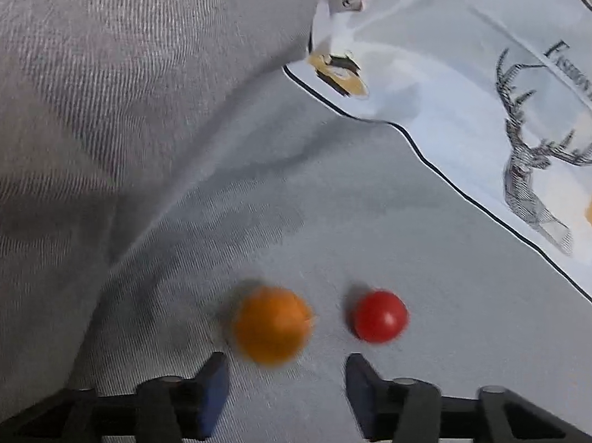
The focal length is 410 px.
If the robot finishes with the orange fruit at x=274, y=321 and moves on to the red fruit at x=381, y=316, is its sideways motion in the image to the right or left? Right.
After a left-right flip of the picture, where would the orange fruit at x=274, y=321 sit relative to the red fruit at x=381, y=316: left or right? Right.
